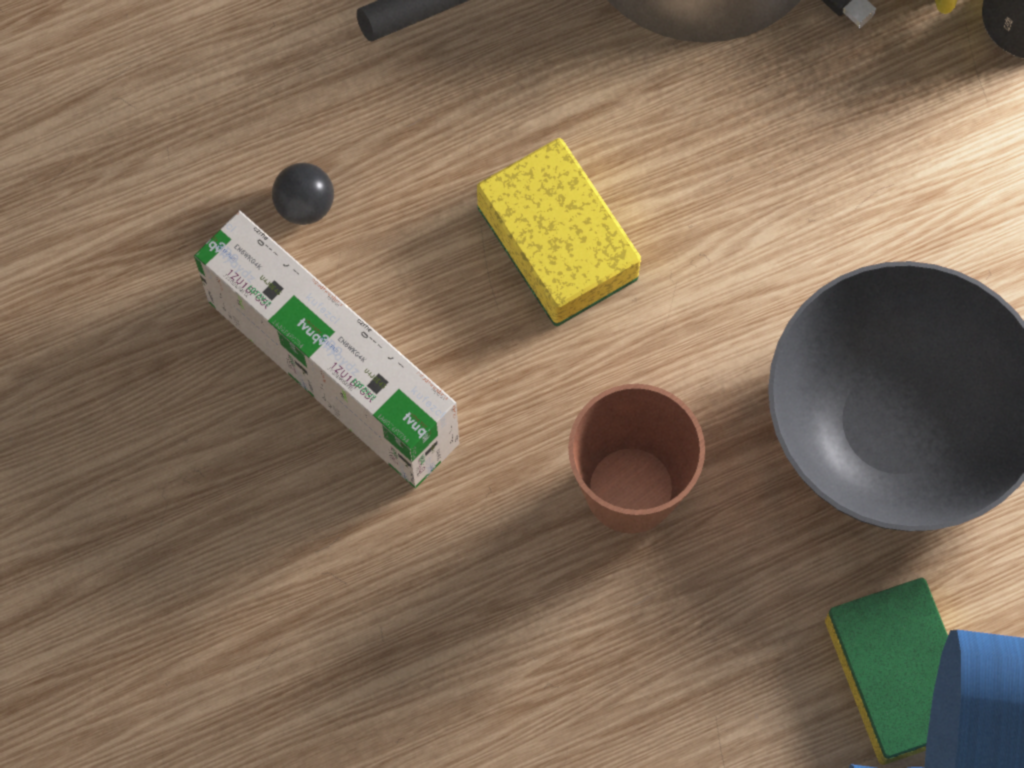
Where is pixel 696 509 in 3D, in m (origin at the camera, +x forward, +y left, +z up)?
(1.683, -0.115, -0.078)

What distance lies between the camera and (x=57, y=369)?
171.3cm

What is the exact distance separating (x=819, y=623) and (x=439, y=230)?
13.76 inches

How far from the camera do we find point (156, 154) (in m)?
1.758

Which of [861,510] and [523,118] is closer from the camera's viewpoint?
[861,510]

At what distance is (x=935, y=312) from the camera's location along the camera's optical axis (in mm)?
1695

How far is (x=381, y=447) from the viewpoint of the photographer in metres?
1.666

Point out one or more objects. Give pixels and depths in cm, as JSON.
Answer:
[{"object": "bowl", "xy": [903, 396], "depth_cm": 170.1}]

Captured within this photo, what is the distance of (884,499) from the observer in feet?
5.486

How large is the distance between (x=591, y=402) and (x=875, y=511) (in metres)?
0.193

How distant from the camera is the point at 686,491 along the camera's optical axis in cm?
159.4

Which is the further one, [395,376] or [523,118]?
[523,118]

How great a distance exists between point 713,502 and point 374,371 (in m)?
0.232

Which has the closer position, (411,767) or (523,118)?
(411,767)

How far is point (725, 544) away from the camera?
1676 mm

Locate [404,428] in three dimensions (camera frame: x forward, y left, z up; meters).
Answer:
(1.609, 0.064, -0.026)

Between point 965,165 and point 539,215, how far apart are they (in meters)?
0.283

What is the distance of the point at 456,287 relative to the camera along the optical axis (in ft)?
5.672
